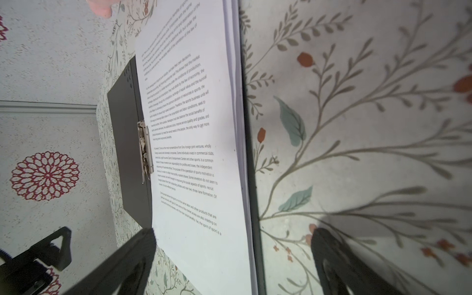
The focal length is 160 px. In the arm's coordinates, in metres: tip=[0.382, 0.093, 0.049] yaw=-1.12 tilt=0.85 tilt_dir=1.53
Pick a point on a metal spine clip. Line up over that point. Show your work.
Metal spine clip: pixel (143, 130)
Going straight down, the gripper lands at: (268, 213)
Offset right in the picture ≈ -0.246 m
Offset up in the picture ≈ 0.052 m
Picture right, in the arm's axes = (cos(yaw), sin(yaw)) = (cos(-1.12), sin(-1.12)) = (0.436, -0.900)
Picture up, in the arm's axes = (-sin(yaw), cos(yaw)) = (0.900, 0.436)
Move = offset right · picture right + offset up · picture up = -0.246 · (0.436, -0.900) + 0.052 · (0.900, 0.436) = (-0.060, 0.244) m
Target = tip + move = (0.382, 0.093) + (-0.060, 0.244) = (0.322, 0.337) m
Length of the move = √((-0.060)² + 0.244²) = 0.251 m
Lined up to begin with (within 0.02 m)? 0.251 ≥ 0.02, so no
